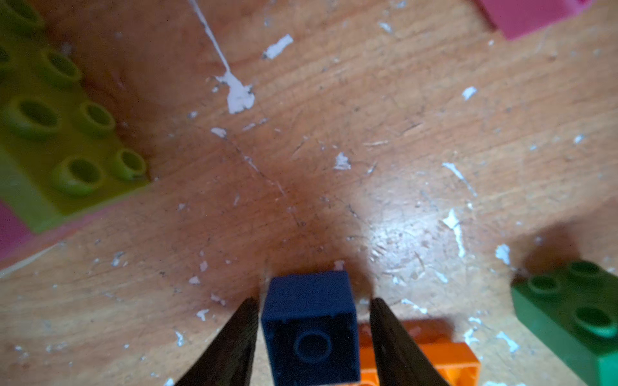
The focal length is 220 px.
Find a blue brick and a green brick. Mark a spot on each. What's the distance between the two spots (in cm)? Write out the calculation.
Blue brick: pixel (310, 327), depth ≈ 7.4 cm
Green brick: pixel (565, 303), depth ≈ 8.2 cm
Gap across the image ≈ 9.6 cm
Depth gap = 8.2 - 7.4 = 0.8 cm
Straight-line distance = √(gap across the image² + depth gap²) = √(9.6² + 0.8²) = 9.6 cm
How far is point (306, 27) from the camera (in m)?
0.072
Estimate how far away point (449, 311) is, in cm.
10.0
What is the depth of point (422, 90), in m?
0.077
